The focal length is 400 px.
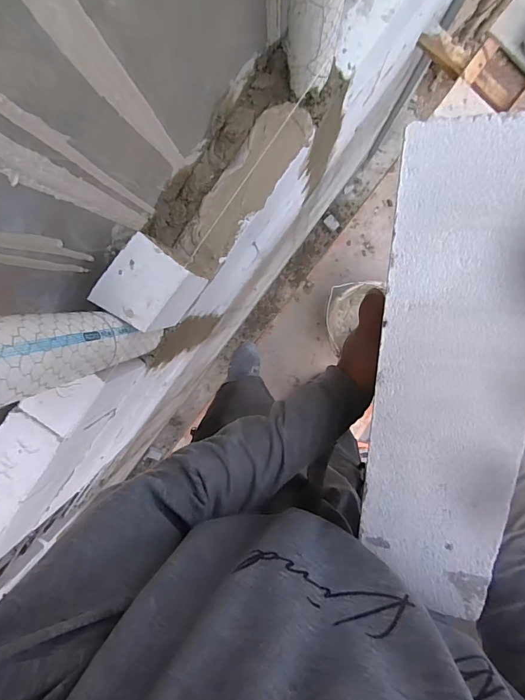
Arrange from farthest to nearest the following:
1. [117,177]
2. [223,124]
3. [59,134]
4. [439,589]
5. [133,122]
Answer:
[223,124] > [117,177] > [133,122] > [59,134] > [439,589]

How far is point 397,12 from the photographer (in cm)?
78.8

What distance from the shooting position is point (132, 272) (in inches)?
24.28

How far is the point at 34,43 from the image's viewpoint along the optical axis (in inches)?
13.25

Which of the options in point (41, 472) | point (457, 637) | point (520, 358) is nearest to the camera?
point (520, 358)

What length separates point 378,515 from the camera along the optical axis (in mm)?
305

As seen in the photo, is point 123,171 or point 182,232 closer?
point 123,171

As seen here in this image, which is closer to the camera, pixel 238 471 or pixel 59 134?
pixel 238 471

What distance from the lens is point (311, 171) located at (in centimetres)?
103.1

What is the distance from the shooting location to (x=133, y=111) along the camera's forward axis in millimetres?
507

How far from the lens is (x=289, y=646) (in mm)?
201

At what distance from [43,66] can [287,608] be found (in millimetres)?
463

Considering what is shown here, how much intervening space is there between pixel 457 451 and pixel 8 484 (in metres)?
0.701

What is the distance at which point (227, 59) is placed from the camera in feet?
2.085

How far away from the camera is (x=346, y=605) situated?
25.2 centimetres

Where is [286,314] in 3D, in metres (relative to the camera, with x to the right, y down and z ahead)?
(0.081, -0.115, 1.323)

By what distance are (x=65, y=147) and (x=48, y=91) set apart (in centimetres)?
6.9

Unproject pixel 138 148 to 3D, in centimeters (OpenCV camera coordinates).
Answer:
(-17.2, -27.9, 56.5)

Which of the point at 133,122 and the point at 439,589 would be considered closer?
the point at 439,589

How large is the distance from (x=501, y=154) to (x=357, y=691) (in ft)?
0.944

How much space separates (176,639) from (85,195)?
0.516 m

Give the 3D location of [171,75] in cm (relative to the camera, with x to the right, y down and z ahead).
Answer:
(-11.8, -35.9, 53.3)

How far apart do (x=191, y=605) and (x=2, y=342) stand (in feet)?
0.926
